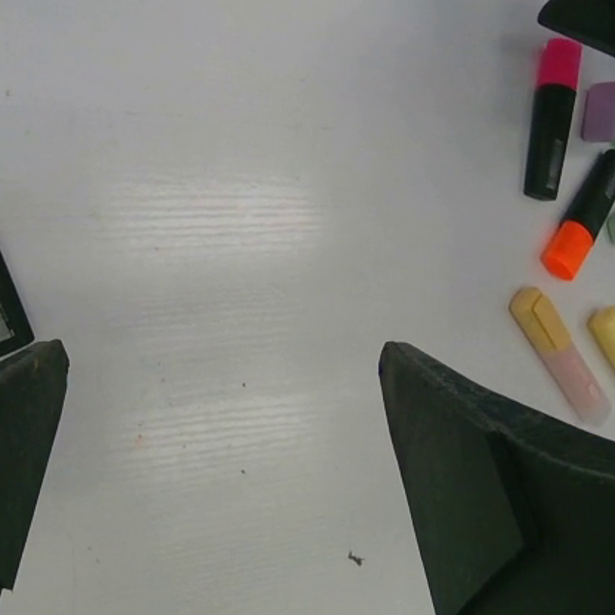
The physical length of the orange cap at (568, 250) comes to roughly 4cm.
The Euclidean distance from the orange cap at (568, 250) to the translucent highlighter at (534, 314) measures 5cm.
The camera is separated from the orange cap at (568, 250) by 38cm.
